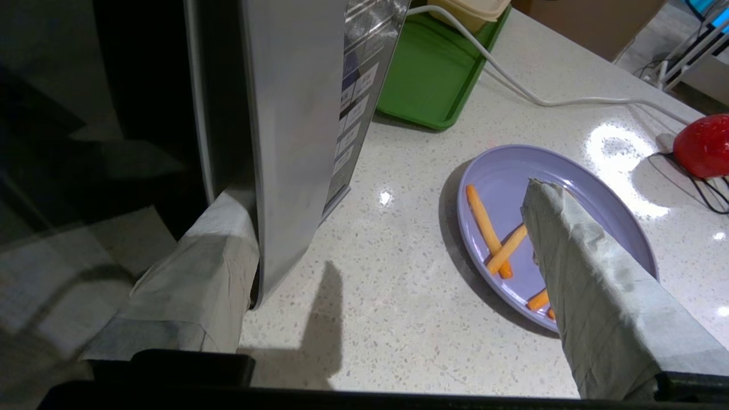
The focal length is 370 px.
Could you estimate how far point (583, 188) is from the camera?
0.370 metres

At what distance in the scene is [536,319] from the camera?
256 mm

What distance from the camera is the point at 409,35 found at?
1.459ft

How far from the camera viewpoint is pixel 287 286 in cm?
25.0

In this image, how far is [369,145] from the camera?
337 millimetres
